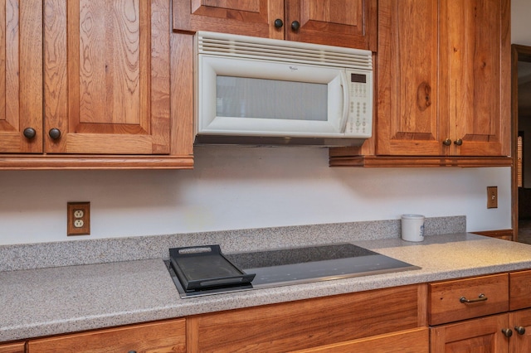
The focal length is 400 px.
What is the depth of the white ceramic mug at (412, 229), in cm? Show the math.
Opposite edges: (412, 214), (412, 242)
Actual span ≈ 13.4 cm
Apparent span = 242 − 214 = 28 px
Depth = focal length × actual span / apparent span = 400 × 13.4 / 28 = 191.4 cm
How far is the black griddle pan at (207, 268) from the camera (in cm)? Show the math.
Opposite edges: (179, 282), (255, 274)
Actual span ≈ 25.8 cm
Apparent span = √((255 − 179)² + (282 − 274)²) = 76 px
Depth = focal length × actual span / apparent span = 400 × 25.8 / 76 = 135.8 cm
